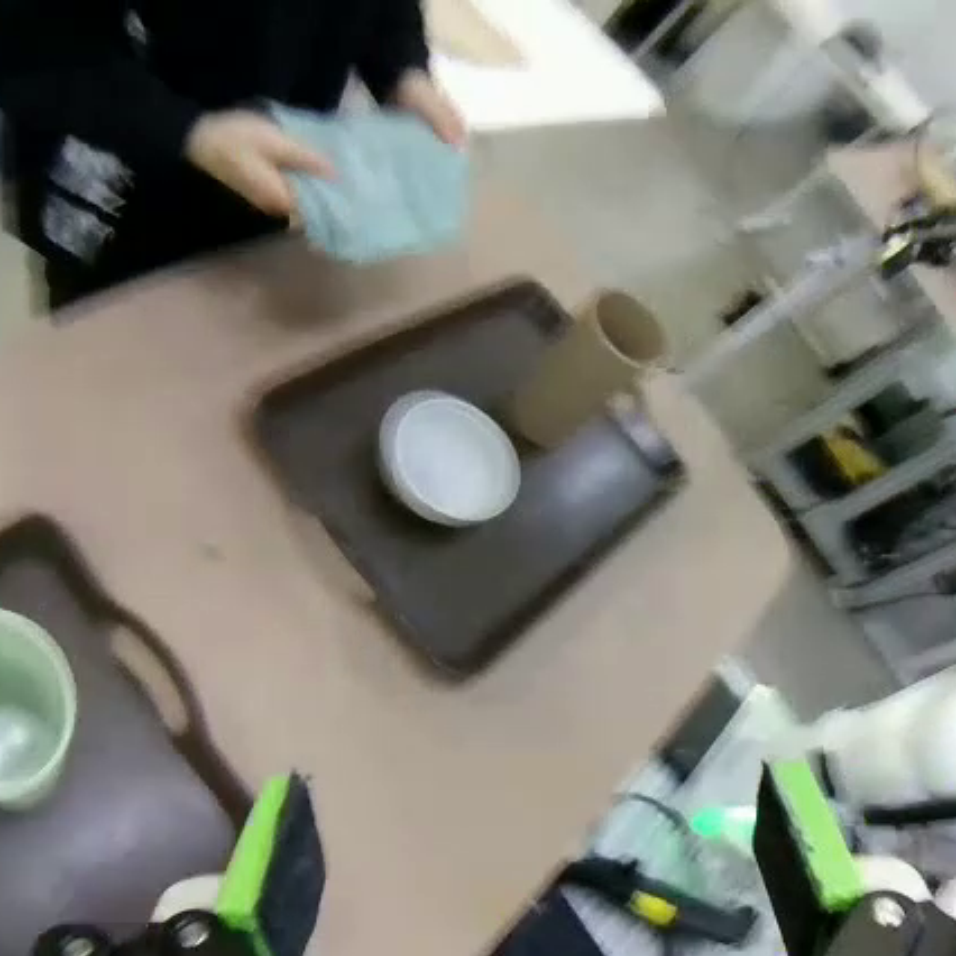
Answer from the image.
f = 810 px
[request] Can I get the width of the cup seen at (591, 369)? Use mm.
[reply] Side to side, the width of the cup seen at (591, 369) is about 64 millimeters.
